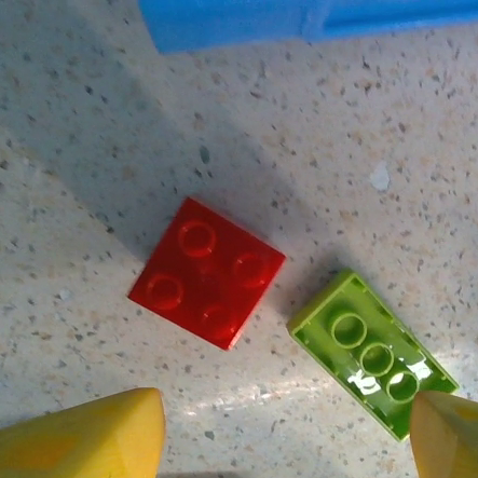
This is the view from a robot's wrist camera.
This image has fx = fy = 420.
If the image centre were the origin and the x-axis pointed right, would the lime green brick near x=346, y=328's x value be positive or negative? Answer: Positive.
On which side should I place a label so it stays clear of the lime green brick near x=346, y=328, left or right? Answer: Left.
